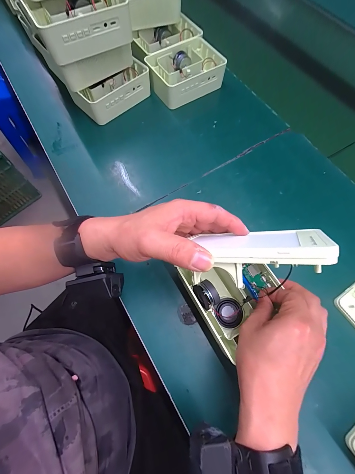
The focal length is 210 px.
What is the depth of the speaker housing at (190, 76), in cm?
43.9
